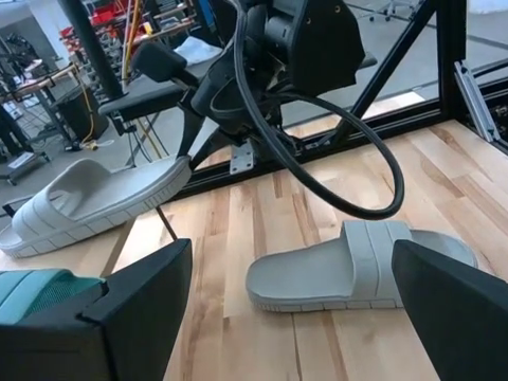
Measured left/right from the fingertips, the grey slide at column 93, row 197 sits 211 millimetres left.
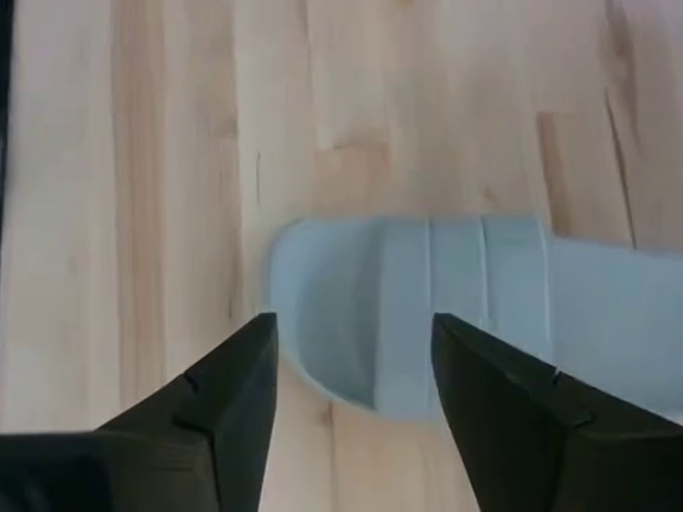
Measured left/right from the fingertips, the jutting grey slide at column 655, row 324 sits 148 millimetres right.
